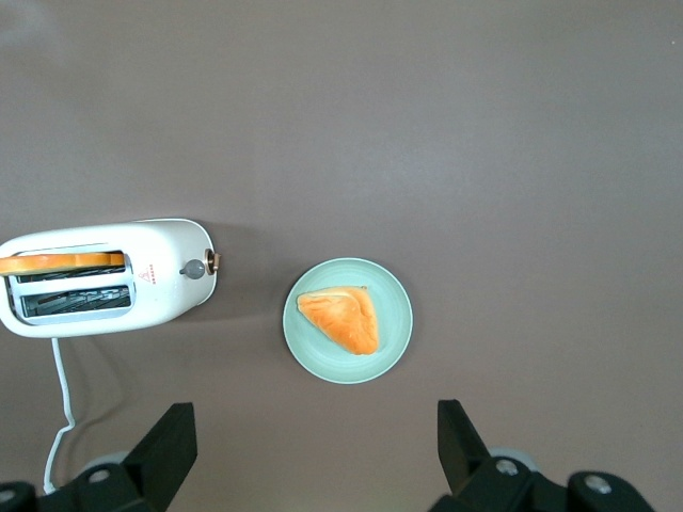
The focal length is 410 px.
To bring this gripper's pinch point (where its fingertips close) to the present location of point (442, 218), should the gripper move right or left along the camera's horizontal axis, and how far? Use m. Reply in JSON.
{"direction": "right", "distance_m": 0.160}

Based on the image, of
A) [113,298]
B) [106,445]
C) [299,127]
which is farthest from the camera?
[106,445]

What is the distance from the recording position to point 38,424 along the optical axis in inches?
26.06

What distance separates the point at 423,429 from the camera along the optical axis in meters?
0.68

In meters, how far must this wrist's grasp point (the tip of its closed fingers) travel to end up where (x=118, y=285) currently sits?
0.42

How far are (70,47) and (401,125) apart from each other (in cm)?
50.8

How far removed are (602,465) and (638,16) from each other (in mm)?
726

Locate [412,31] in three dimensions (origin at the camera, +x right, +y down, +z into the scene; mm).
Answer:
(100, -341, 616)

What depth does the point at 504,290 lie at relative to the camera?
0.66 meters

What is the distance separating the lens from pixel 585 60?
0.63 meters

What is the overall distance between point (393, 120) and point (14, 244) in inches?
20.53

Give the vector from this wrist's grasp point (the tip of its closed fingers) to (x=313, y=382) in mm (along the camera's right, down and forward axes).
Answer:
(-44, 150, 511)

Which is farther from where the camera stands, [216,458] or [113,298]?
[216,458]

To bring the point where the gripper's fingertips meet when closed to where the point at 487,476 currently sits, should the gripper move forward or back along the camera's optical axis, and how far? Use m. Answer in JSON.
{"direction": "back", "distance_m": 0.063}

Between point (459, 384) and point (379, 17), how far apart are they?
1.931 ft

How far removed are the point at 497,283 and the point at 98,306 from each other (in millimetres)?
568

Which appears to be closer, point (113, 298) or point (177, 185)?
point (113, 298)

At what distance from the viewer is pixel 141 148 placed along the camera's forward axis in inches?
24.55

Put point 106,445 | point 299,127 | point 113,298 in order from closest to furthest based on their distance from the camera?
point 113,298, point 299,127, point 106,445

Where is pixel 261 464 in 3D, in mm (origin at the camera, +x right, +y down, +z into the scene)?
(-140, 345, 678)

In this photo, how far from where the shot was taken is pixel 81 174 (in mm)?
625

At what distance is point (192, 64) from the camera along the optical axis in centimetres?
61.3

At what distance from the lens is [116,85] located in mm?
614

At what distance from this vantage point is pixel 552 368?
0.67 meters

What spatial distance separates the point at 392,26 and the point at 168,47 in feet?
1.11

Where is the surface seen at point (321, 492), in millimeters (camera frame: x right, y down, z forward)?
(-41, 396, 686)
